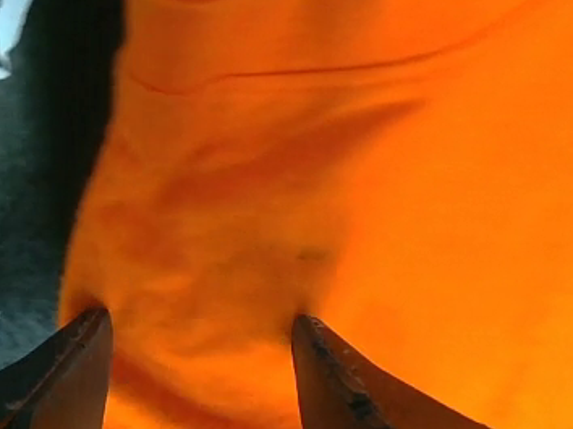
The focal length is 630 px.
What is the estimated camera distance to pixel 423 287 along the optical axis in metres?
0.166

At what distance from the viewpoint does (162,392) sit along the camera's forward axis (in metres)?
0.157

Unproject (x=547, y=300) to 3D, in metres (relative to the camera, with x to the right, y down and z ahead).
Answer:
(0.070, 0.023, 0.178)

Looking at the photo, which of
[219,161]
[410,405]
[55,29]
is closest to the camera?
[410,405]

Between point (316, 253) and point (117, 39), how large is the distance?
0.216 feet

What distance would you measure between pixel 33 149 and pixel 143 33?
0.033 m

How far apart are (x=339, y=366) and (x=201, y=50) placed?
0.064m

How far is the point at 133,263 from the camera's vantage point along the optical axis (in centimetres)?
14.0

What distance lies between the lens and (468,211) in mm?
159

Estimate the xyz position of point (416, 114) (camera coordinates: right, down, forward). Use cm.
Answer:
(2.8, -2.2, 14.2)

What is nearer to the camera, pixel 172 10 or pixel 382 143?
pixel 172 10

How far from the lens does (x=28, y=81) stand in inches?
4.70

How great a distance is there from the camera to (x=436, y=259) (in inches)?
6.43

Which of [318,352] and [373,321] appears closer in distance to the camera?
[318,352]

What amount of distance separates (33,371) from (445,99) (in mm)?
101

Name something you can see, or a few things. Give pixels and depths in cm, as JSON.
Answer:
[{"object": "orange cloth", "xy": [418, 144], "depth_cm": 14.6}]

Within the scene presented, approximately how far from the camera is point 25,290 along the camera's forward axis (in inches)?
5.56

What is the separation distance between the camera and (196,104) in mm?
128
